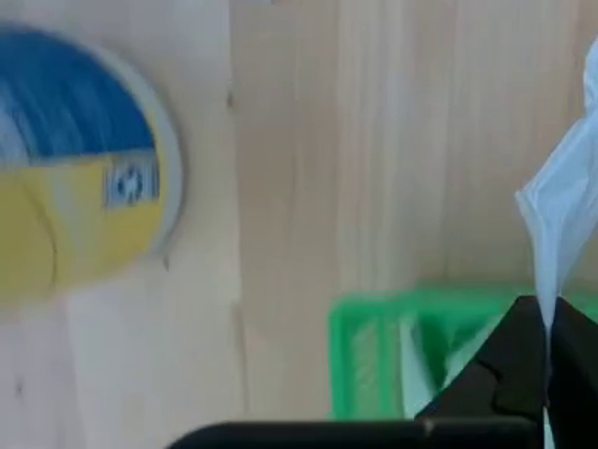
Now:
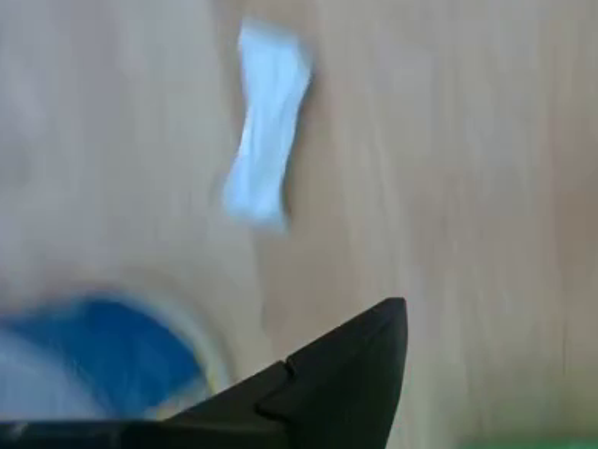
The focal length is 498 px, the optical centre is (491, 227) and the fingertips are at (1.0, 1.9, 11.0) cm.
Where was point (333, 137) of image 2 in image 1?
out of view
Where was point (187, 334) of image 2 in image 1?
[140, 98]
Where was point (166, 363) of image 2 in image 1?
[108, 119]
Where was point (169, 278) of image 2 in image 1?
[125, 42]
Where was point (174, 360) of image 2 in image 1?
[116, 119]
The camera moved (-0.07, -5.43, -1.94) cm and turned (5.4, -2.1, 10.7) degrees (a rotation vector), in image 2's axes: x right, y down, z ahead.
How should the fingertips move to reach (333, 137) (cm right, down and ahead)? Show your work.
In image 1: out of view, so can't triangulate
Estimated depth ≈ 21.1 cm
Right of the camera = (x - centre x) · depth / focal length = (333 - 491) · 21.1 / 498 = -6.7 cm
Down from the camera = (y - centre y) · depth / focal length = (137 - 227) · 21.1 / 498 = -3.8 cm
Offset = (right, down, depth) - fingertips = (-6.7, -3.8, 21.1) - (1.0, 1.9, 11.0) = (-7.7, -5.7, 10.1) cm
Is that point where the fingertips would close? no
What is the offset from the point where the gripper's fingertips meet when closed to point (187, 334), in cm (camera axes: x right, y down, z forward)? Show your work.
In image 1: (140, 98)
Lens distortion: small
Without the rotation = (140, 98) rotated by (-5.4, 2.1, -10.7) degrees = (158, 212)
Disparity in y = 212 - 334 = -122 px
Pixels from centre = 212 - 227 = -15 px
Depth = (focal length · move down - pixels from centre · move ahead) / disparity = (498 · (-5.43) - (-15) · (-1.94)) / (-122) = (-2704.14 - 29.1) / (-122) = -2733.24 / (-122) = 22.4 cm
Right of the camera ≈ -13.8 cm
Down from the camera ≈ 4.9 cm
Offset = (right, down, depth) - fingertips = (-13.8, 4.9, 22.4) - (1.0, 1.9, 11.0) = (-14.8, 3.0, 11.4) cm
Is that point where the fingertips would close? no
